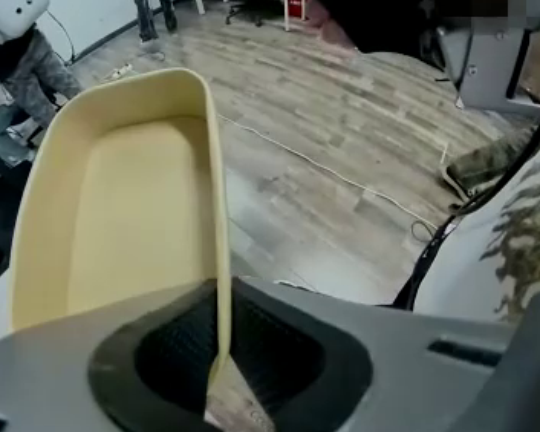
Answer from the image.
extra depth of point (97, 68) over point (410, 132): 0.51 metres.
measured depth of point (262, 232): 1.12 metres.
camera range to point (404, 108): 1.44 metres.
point (262, 232) / point (404, 108) distance: 1.30 metres.
